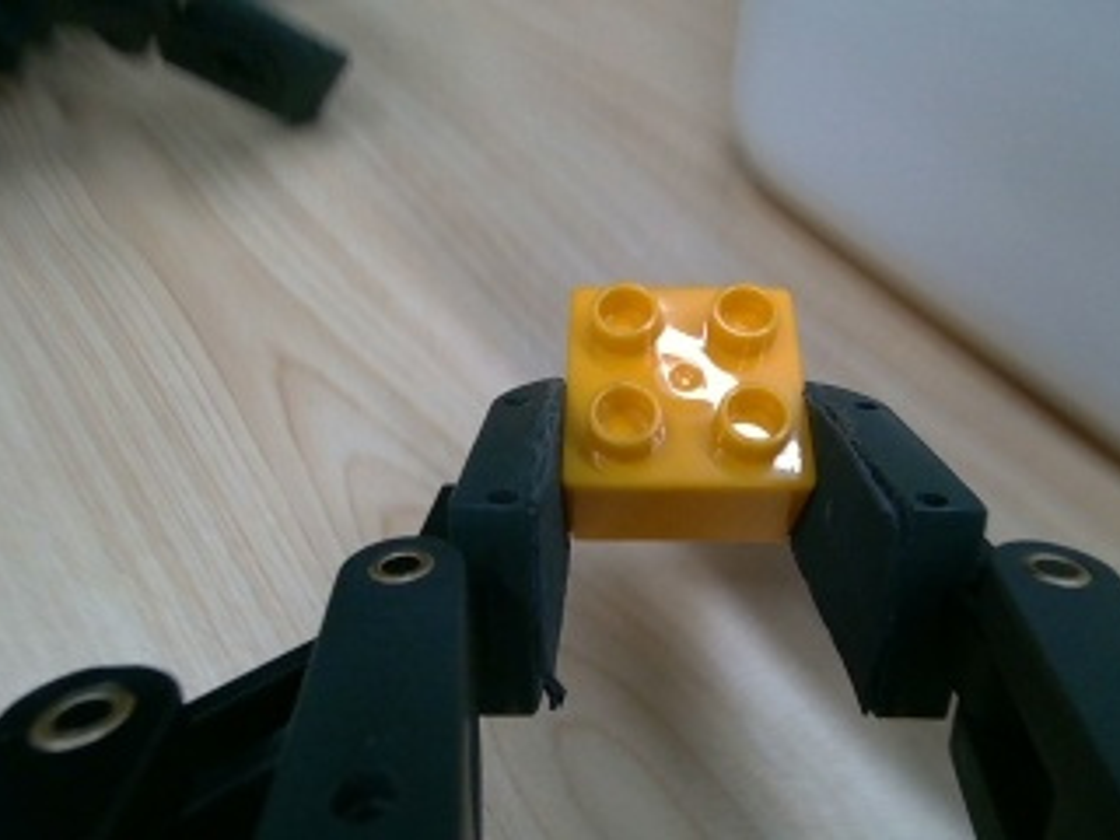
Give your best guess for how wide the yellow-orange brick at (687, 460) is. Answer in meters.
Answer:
0.030 meters, roughly.
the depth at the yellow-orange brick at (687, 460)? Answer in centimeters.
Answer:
Its depth is about 9.4 centimeters.
